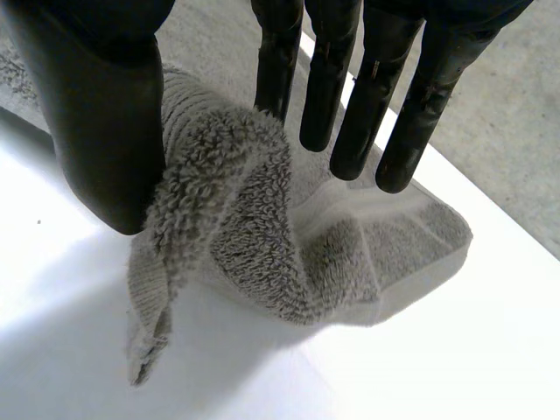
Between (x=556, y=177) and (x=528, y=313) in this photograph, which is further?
(x=556, y=177)

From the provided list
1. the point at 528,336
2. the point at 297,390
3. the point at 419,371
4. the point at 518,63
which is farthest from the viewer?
the point at 518,63

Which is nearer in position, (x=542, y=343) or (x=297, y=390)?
(x=297, y=390)

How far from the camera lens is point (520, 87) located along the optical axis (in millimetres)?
520

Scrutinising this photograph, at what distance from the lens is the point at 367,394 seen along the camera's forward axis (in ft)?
0.575

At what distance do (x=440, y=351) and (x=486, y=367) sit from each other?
0.194ft

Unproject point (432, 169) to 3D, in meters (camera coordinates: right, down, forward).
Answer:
(0.244, -0.059, 0.539)

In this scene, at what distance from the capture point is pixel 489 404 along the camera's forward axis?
0.775ft

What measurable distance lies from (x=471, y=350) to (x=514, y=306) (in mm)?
146

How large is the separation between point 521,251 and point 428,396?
38.2 centimetres

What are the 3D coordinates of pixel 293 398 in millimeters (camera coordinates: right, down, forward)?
(7, 86, 153)

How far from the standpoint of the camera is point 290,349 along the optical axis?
0.544 ft

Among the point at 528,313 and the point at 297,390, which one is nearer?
the point at 297,390

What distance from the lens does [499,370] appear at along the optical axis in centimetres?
26.6

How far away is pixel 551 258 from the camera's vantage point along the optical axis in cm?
53.2

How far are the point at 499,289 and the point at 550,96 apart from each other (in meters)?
0.329

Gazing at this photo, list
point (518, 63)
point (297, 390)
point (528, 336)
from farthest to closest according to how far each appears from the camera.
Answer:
point (518, 63) > point (528, 336) > point (297, 390)

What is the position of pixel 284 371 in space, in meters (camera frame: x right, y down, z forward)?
(0.004, 0.076, 0.159)

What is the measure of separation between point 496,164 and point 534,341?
32.8 cm

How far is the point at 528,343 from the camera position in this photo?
0.321m

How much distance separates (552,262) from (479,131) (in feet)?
0.756

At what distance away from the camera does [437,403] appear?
0.204 m

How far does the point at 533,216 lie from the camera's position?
0.555 m
